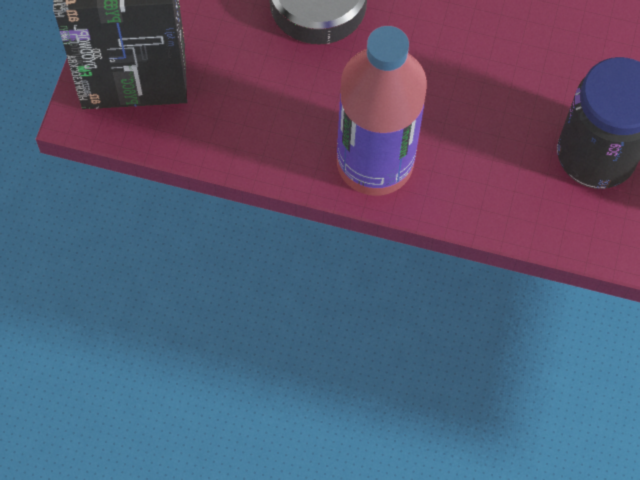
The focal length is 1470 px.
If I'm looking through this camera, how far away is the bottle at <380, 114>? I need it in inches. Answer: 43.1 inches.
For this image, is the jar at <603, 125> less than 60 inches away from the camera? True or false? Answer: True.
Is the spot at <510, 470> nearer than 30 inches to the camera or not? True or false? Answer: False.
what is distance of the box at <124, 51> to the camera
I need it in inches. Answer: 45.8 inches.
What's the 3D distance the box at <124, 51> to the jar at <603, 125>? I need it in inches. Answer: 15.0 inches.
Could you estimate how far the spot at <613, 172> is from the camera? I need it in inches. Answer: 46.9 inches.
